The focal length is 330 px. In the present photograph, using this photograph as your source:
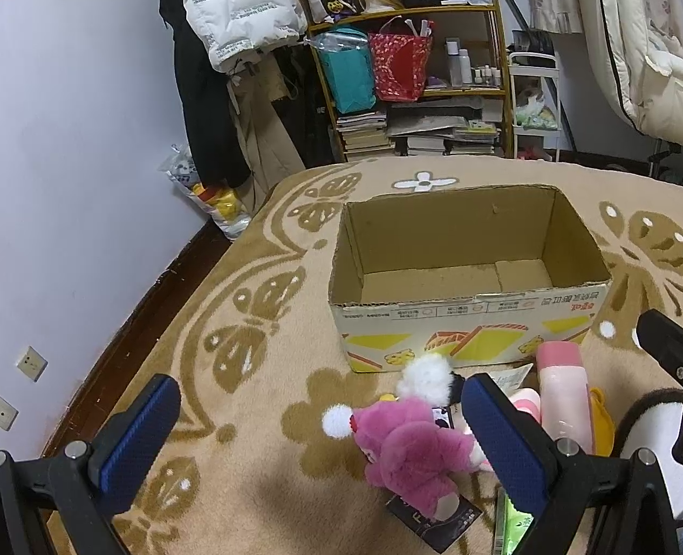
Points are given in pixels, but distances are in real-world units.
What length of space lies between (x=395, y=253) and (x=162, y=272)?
1116 millimetres

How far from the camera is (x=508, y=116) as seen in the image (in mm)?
1023

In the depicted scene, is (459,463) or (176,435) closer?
(459,463)

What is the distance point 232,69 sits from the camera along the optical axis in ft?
2.858

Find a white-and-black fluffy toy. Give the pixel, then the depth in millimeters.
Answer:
[428, 376], 264 millimeters

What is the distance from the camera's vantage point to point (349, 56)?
0.955m

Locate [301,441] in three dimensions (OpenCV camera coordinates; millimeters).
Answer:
(-36, 154, 284)

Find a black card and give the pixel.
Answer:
(434, 519)

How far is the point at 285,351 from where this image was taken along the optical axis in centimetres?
36.5

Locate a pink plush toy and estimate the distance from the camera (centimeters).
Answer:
(411, 449), 19.7 centimeters

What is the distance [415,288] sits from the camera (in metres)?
0.389

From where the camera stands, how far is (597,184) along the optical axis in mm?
475

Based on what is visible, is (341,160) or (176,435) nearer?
(176,435)

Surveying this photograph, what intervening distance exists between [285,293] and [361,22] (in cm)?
106.8

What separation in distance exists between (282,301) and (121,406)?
274mm

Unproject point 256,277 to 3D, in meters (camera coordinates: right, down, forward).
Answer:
(-0.128, 0.000, 0.493)

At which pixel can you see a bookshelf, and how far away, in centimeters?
(460,93), 102.5 centimeters

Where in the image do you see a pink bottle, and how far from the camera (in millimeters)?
(564, 391), 213 millimeters

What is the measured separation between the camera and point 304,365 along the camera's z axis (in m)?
0.348

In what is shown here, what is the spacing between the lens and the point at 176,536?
21.8cm

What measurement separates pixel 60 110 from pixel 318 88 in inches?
38.52

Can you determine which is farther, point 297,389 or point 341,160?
point 341,160
